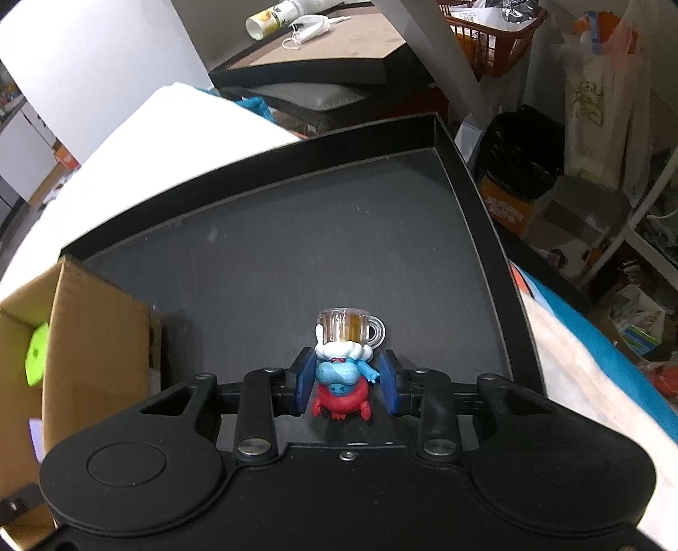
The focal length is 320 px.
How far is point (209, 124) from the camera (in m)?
0.322
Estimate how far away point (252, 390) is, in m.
0.082
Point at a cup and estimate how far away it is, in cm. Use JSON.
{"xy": [342, 324], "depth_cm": 13.1}
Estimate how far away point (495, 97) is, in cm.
40.2
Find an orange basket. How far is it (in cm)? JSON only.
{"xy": [493, 50], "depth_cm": 26.5}
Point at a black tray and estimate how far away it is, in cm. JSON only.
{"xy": [373, 217], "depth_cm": 20.3}
